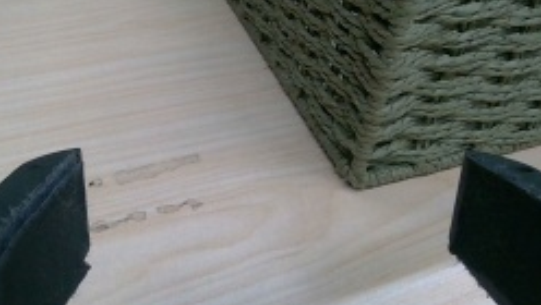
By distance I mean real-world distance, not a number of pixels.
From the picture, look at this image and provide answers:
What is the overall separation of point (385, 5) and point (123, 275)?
0.459 feet

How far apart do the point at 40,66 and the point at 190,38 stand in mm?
94

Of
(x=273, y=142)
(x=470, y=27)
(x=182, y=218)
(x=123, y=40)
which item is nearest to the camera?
(x=470, y=27)

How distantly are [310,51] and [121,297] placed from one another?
13.8 cm

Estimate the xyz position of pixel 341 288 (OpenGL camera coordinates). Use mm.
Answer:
(27, -52, -186)

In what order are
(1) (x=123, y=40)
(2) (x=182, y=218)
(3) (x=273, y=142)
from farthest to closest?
1. (1) (x=123, y=40)
2. (3) (x=273, y=142)
3. (2) (x=182, y=218)

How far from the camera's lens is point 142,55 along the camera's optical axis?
0.284 meters

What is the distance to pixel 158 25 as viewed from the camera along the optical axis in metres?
0.309

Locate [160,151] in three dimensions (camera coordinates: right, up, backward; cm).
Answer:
(-5.4, 0.1, -22.9)

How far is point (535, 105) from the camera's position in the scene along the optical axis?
0.733 ft

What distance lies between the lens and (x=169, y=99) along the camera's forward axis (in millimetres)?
257

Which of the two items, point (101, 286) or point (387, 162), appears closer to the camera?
point (101, 286)

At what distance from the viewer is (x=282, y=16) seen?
25.1 cm

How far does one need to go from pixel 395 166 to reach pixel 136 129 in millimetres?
128

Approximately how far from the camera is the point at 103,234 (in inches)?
7.69

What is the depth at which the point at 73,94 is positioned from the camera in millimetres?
256

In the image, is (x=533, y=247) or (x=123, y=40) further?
(x=123, y=40)

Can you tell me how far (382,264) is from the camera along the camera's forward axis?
0.194 meters

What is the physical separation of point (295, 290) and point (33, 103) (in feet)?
0.568

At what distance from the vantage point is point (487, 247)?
0.317ft

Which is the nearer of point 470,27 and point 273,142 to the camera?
point 470,27

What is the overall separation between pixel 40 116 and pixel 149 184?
3.14 inches

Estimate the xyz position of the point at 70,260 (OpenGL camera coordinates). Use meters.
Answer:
(-0.039, -0.021, -0.089)
